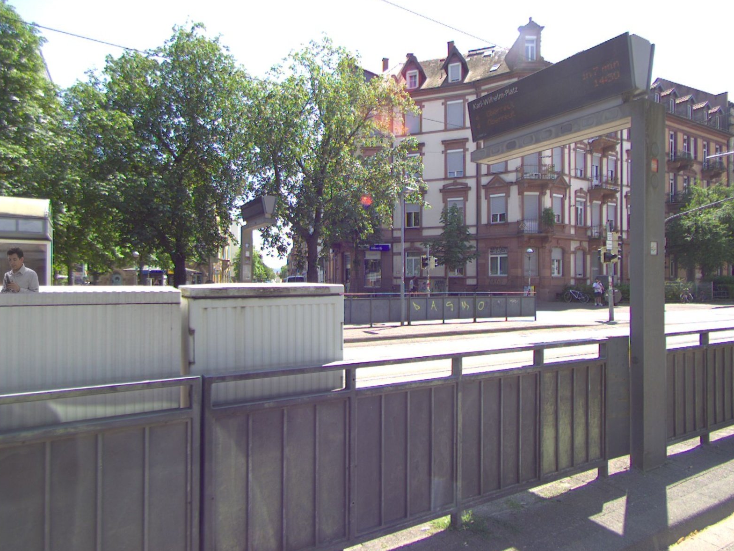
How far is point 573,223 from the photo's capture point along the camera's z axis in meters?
35.7

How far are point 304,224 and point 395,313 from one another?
38.2ft

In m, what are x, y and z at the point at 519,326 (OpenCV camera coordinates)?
(4.73, 1.50, 14.58)

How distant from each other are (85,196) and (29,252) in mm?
10952

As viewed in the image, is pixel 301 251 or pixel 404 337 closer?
pixel 404 337

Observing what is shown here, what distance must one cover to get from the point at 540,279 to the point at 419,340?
2491 cm

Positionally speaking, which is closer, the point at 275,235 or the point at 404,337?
the point at 404,337

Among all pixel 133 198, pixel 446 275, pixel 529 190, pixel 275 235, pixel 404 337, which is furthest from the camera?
pixel 446 275

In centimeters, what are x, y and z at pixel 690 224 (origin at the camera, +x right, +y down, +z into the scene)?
(2507, -381, 3731)

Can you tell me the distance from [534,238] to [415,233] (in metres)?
8.74

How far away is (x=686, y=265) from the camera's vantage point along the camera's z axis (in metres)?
40.3

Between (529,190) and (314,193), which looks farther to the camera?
(529,190)

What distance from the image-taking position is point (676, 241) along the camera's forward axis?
4132 centimetres

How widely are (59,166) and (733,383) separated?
61.8 feet

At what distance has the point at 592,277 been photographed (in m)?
31.4

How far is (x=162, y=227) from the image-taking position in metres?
21.1

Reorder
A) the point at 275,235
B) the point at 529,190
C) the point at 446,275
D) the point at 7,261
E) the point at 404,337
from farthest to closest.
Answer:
the point at 446,275
the point at 529,190
the point at 275,235
the point at 404,337
the point at 7,261

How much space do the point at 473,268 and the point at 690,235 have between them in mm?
17695

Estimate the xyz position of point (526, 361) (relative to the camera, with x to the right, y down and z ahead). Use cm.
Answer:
(288, 150, 854)

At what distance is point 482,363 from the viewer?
8.31 m

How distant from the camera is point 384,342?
36.0 ft

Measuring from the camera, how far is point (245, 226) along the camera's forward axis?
11829 mm

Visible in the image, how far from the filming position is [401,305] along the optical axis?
575 inches
